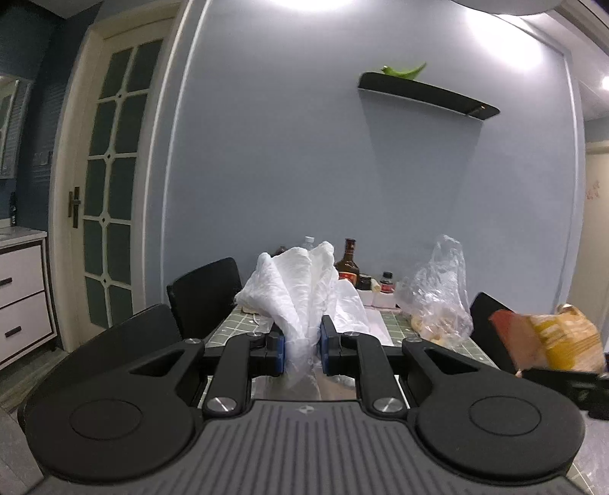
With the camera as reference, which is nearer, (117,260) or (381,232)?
(381,232)

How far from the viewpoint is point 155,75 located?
1.048 meters

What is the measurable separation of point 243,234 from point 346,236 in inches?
16.12

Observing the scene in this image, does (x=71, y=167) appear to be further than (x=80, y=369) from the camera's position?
Yes

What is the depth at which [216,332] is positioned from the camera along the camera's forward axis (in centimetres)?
69.3

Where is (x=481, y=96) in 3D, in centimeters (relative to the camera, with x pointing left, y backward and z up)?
(-78.4, -95.3, 69.9)

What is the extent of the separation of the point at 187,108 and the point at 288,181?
1.867 feet

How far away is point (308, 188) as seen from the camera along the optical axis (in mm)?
1073

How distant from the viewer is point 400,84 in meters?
0.881

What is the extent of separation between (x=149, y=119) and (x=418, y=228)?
4.111 ft

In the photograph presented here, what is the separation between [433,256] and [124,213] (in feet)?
4.773

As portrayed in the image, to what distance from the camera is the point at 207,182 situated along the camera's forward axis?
1.093 m

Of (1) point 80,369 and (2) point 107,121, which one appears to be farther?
(2) point 107,121

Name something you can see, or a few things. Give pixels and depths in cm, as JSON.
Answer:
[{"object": "crumpled white bag", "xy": [300, 289], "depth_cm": 14.6}]

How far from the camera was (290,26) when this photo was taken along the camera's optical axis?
94.9 centimetres

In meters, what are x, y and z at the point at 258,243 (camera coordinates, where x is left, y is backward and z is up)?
(0.190, -1.121, 0.039)

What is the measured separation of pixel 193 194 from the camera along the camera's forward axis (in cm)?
110.4

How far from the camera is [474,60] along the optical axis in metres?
0.918
